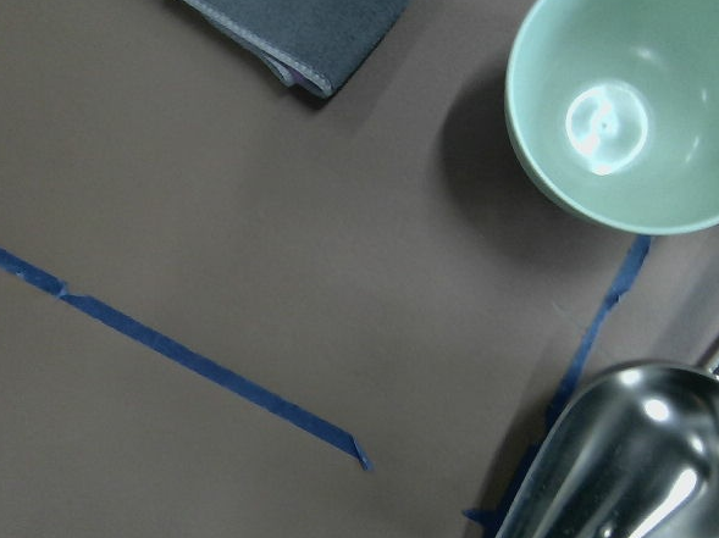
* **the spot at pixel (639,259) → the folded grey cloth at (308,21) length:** 222 millimetres
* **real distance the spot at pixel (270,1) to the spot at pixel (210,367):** 204 millimetres
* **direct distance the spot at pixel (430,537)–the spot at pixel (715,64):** 282 millimetres
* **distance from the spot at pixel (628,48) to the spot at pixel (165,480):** 336 millimetres
